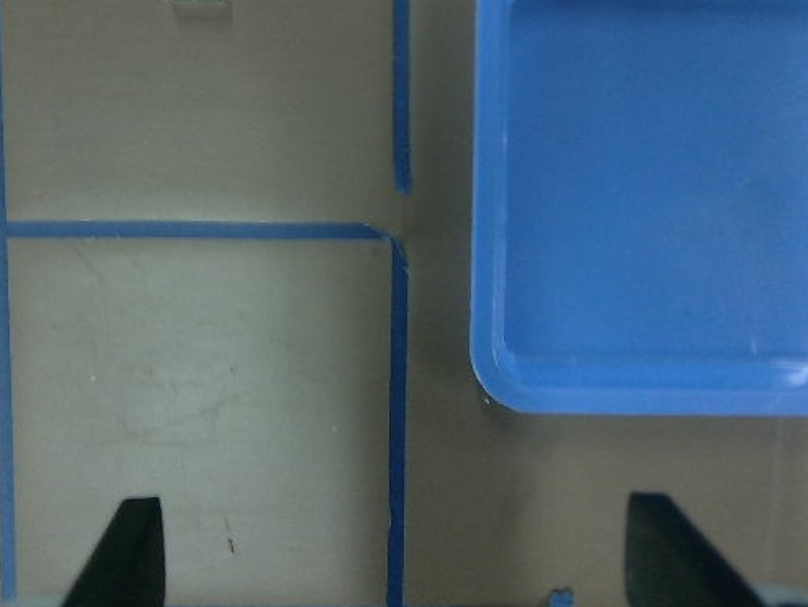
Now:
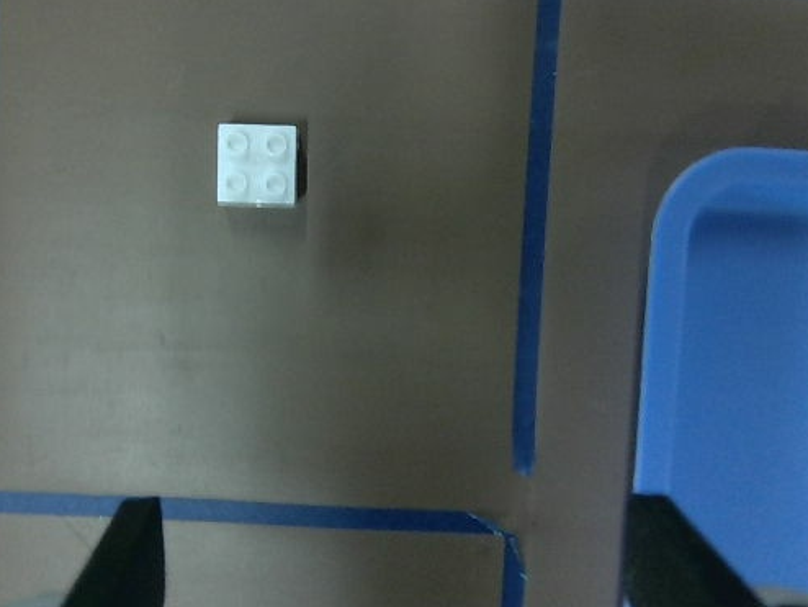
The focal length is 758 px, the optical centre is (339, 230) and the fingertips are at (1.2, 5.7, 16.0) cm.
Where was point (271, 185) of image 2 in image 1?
out of view
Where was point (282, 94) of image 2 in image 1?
out of view
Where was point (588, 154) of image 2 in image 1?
out of view
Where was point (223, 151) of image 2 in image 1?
out of view
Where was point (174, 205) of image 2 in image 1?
out of view
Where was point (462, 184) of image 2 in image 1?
out of view
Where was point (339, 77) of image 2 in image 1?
out of view
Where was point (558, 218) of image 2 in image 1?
[417, 3]
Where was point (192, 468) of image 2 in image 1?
[158, 198]
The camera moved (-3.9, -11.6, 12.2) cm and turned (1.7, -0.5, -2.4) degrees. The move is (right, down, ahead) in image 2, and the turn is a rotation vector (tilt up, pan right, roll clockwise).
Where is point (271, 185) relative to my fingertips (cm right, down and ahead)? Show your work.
In image 1: out of view, so can't triangulate
Depth by eye ~ 31.2 cm
Right of the camera = (x - centre x) * depth / focal length = (271 - 339) * 31.2 / 758 = -2.8 cm
Down from the camera = (y - centre y) * depth / focal length = (185 - 230) * 31.2 / 758 = -1.9 cm
Offset = (right, down, depth) - fingertips = (-2.8, -1.9, 31.2) - (1.2, 5.7, 16.0) = (-4.0, -7.6, 15.2) cm
Would the fingertips close on that exact spot? no
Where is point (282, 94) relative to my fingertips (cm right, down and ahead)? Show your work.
In image 1: out of view, so can't triangulate
Depth by eye ~ 32.6 cm
Right of the camera = (x - centre x) * depth / focal length = (282 - 339) * 32.6 / 758 = -2.5 cm
Down from the camera = (y - centre y) * depth / focal length = (94 - 230) * 32.6 / 758 = -5.8 cm
Offset = (right, down, depth) - fingertips = (-2.5, -5.8, 32.6) - (1.2, 5.7, 16.0) = (-3.7, -11.5, 16.6) cm
Would the fingertips close on that exact spot? no
